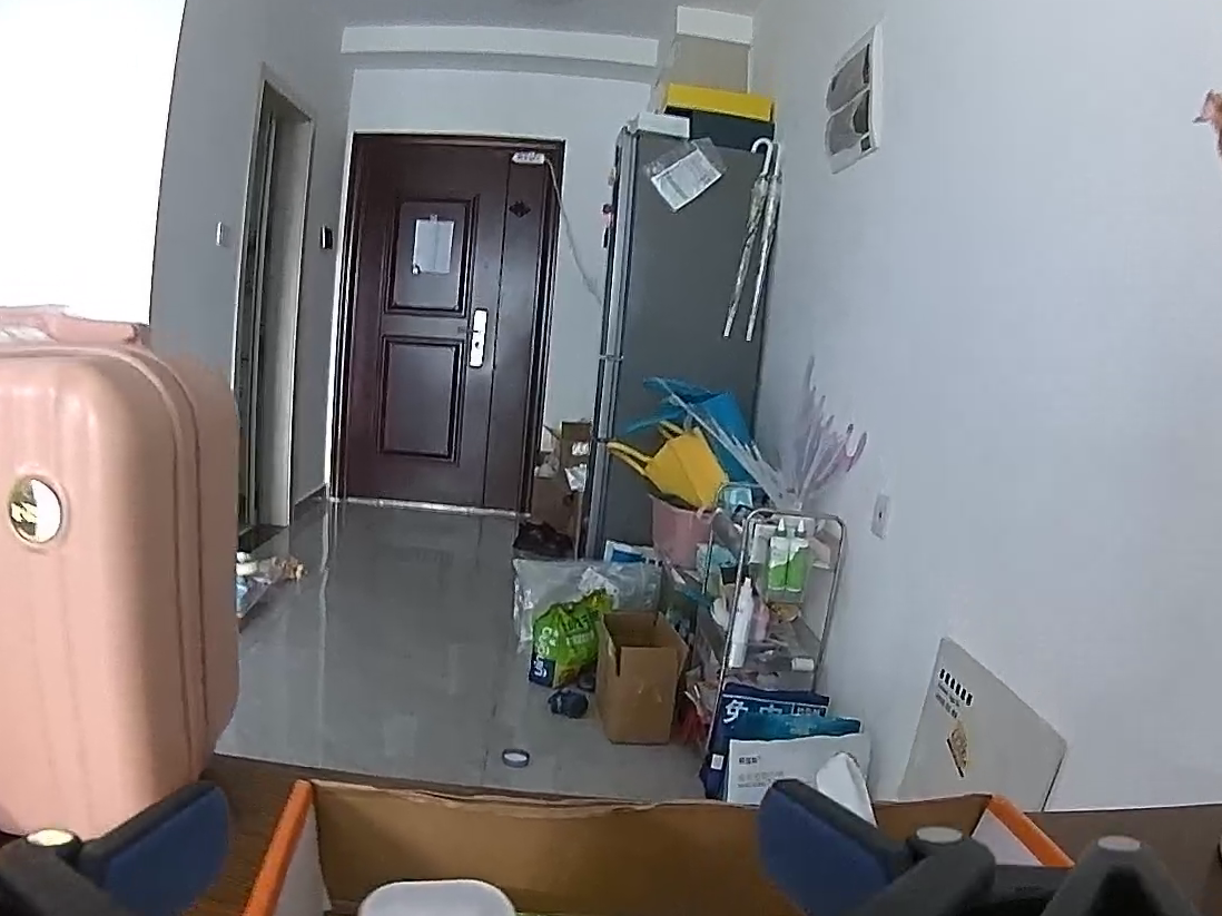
**If every pixel's x were replaced by width minus x, which side would the pink hard case near (15, 491) land on, left or right?**
Right.

**Should a rope on the pink hard case near (15, 491) be pulled rightwards to centre it in the frame?**
Yes.

